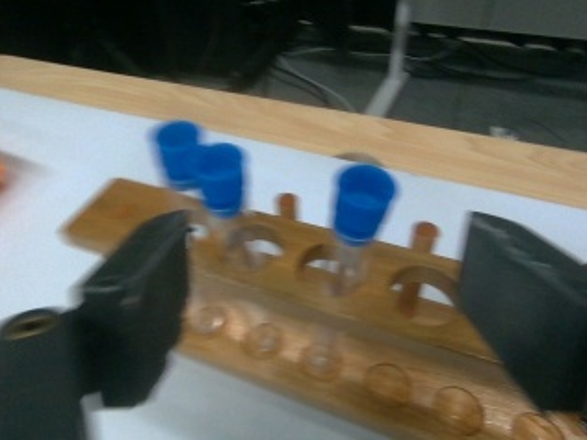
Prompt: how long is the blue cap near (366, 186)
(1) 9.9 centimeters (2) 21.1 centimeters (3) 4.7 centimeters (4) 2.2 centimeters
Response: 4

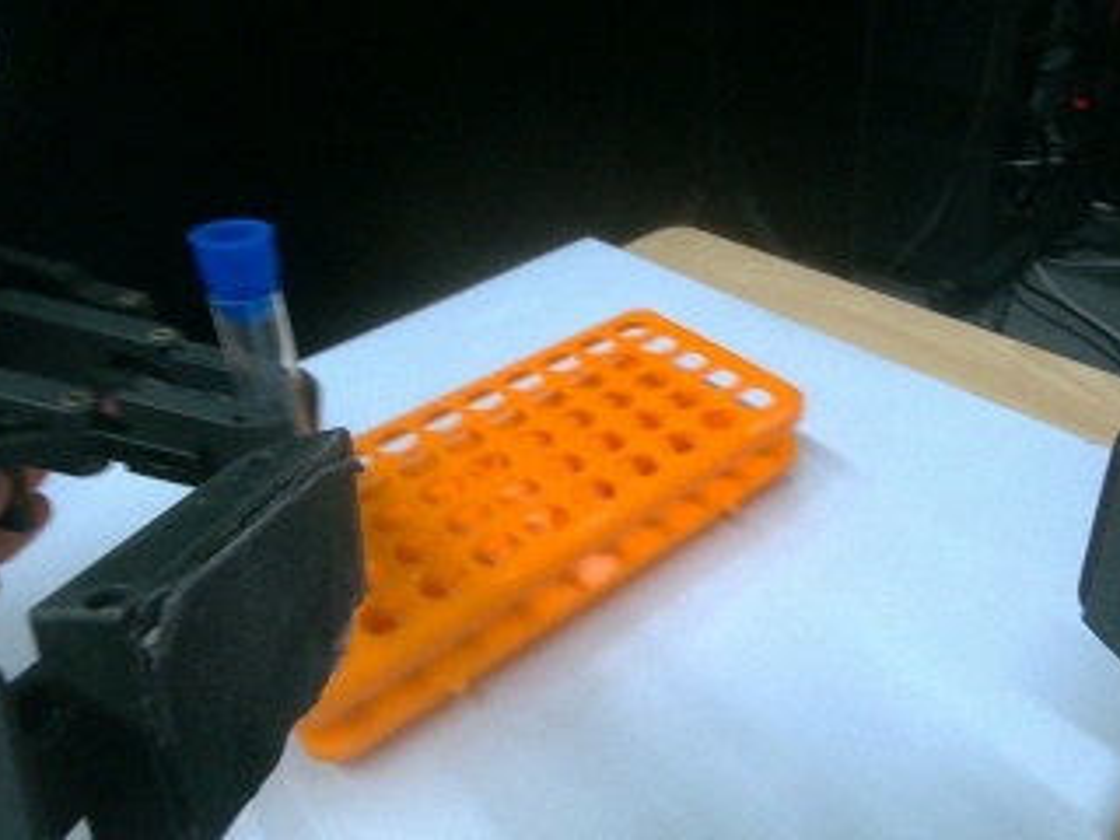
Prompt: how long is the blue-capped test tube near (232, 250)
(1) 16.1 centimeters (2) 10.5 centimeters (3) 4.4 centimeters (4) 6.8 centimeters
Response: 3

